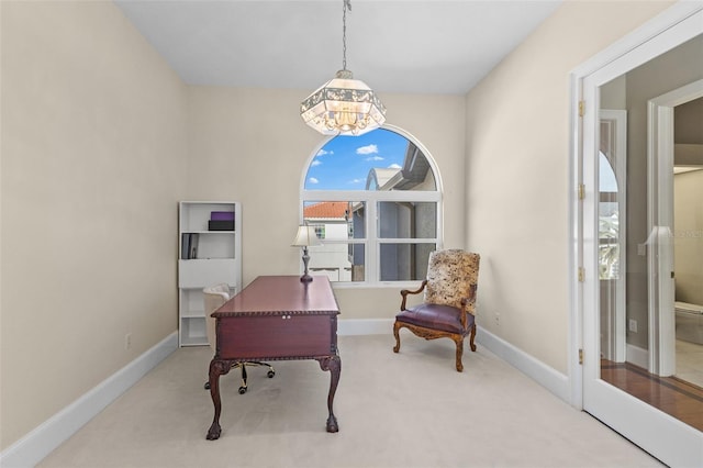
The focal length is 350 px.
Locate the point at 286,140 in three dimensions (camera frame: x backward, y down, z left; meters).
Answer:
(-4.23, -1.15, 0.80)

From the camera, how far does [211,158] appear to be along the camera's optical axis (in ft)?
13.5

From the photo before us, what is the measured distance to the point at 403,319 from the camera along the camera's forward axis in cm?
352

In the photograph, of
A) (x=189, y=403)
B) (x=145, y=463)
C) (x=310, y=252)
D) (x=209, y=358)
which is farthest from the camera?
(x=310, y=252)

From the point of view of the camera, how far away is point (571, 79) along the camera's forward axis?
2.54 meters

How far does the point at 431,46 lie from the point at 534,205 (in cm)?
176

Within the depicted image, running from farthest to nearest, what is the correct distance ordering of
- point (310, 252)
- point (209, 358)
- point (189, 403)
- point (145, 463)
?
1. point (310, 252)
2. point (209, 358)
3. point (189, 403)
4. point (145, 463)

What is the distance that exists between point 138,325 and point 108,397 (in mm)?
627

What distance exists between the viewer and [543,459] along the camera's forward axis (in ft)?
6.17

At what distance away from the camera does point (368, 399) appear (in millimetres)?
2572

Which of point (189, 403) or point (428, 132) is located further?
point (428, 132)

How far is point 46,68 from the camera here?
2.00 meters

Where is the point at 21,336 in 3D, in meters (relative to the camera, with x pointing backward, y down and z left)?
(-1.82, 0.54, 1.74)

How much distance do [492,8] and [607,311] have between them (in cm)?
240

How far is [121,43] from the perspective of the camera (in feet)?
9.00

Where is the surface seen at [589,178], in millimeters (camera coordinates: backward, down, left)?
(-2416, -388, -1665)

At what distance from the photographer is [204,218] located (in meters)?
4.10

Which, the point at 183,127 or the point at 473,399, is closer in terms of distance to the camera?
the point at 473,399

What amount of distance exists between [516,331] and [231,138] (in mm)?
3752

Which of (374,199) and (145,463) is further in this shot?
(374,199)

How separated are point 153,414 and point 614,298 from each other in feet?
10.5

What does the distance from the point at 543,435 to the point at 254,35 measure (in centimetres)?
374

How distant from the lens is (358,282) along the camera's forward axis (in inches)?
173
